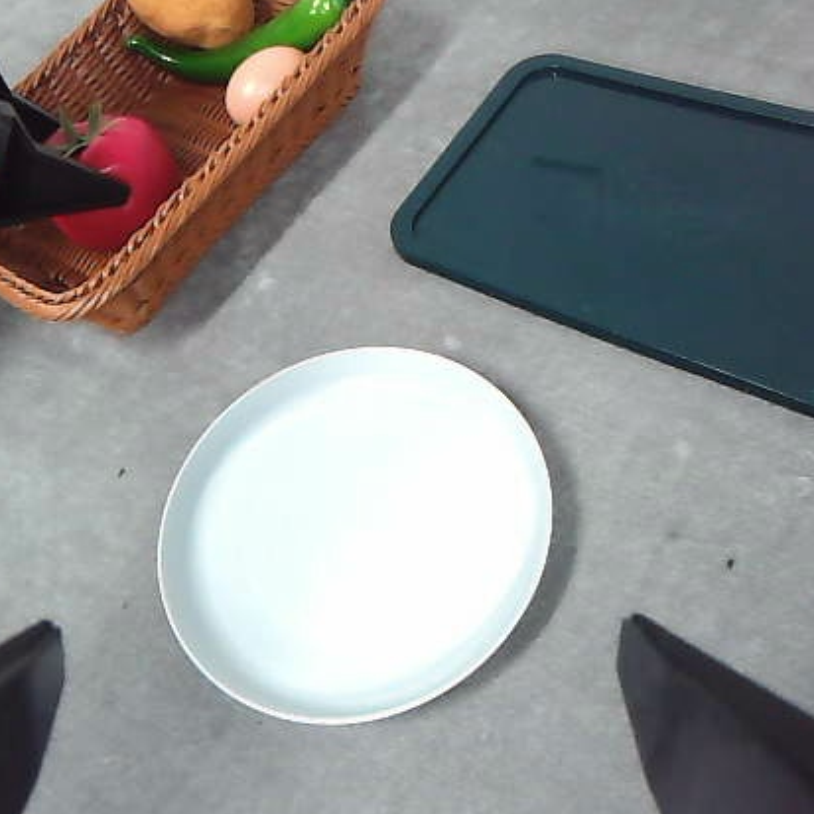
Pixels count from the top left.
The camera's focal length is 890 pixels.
### Planning a pinch grasp: is the pale grey plate narrower than the 8 cm finger gap?
no

### Any idea how far the dark green tray at (680, 229) is from the tomato at (133, 160)? (Unit: cm) Number only.
29.7

